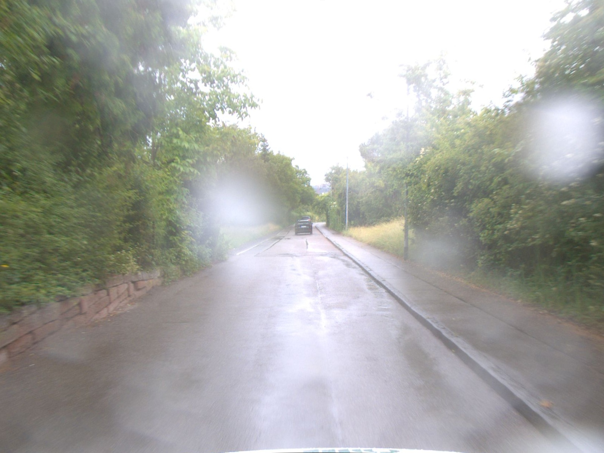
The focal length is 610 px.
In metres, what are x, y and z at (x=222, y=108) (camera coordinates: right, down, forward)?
(-2.08, -2.94, 15.97)

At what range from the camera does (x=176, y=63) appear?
910cm

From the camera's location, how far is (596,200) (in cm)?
701

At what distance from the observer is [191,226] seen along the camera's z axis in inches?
637

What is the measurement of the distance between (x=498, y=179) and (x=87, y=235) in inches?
288

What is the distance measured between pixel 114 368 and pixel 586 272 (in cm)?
642

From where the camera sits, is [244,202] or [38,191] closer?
[38,191]

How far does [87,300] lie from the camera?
27.6 ft

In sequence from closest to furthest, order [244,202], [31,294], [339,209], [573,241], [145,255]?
1. [31,294]
2. [573,241]
3. [145,255]
4. [339,209]
5. [244,202]

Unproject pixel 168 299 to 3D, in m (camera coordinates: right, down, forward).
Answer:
(-2.53, 1.33, 11.63)

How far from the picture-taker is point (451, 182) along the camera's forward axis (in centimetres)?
1416

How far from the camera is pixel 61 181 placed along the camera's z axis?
27.4 feet

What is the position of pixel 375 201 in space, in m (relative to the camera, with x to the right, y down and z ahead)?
(5.94, -1.94, 49.51)

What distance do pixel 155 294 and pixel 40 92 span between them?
5.24 m

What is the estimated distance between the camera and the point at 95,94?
7.35m

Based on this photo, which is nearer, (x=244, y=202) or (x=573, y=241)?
(x=573, y=241)

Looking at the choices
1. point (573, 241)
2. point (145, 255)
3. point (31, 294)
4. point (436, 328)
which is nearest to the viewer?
point (31, 294)

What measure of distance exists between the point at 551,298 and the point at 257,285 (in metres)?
6.97

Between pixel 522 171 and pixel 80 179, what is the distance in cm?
687

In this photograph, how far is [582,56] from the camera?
755 centimetres

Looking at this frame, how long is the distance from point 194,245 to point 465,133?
27.9 feet

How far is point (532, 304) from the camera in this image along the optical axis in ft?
31.7

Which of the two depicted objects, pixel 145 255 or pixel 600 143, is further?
pixel 145 255
